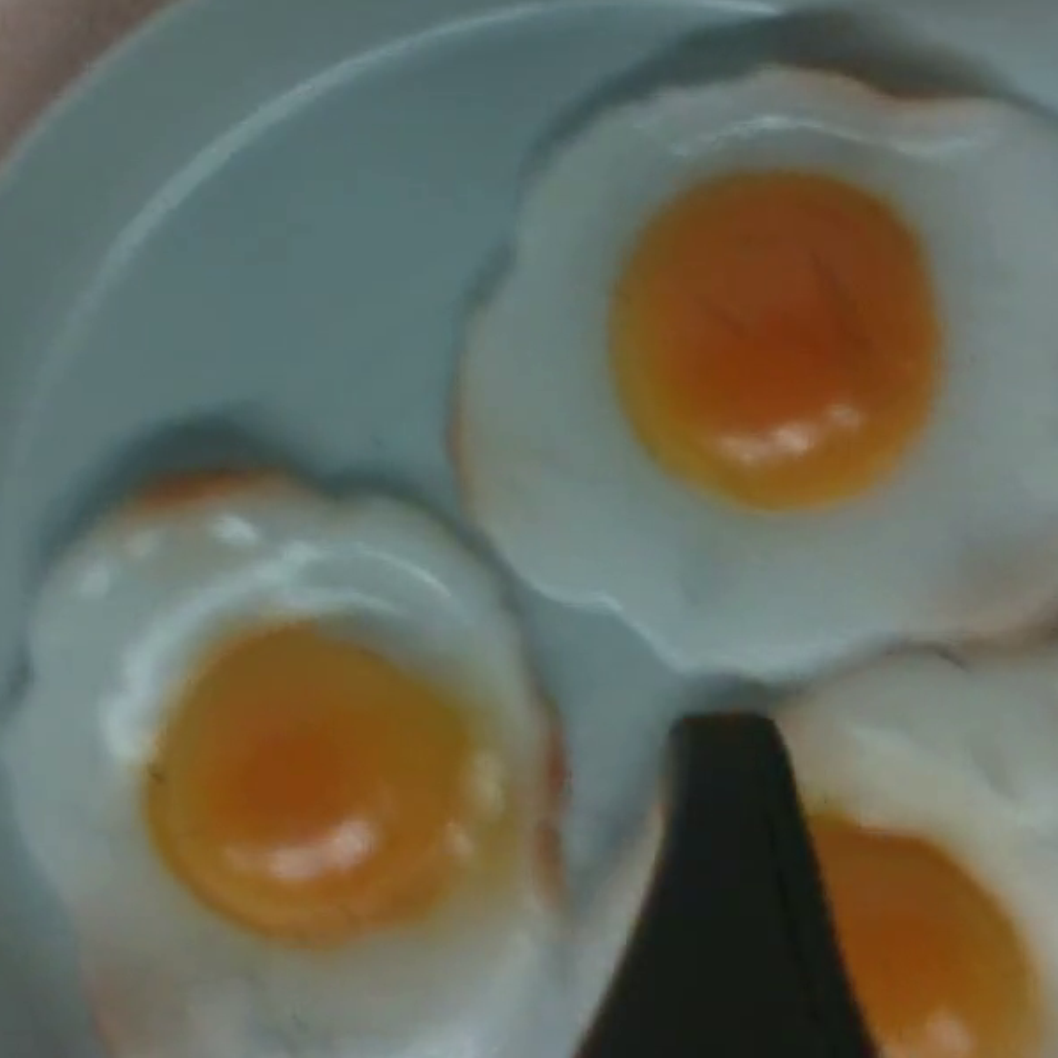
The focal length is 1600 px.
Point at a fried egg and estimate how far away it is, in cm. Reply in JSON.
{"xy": [864, 365], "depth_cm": 17.8}
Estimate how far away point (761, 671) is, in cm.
18.9
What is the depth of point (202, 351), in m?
0.193
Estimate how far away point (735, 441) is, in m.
0.181
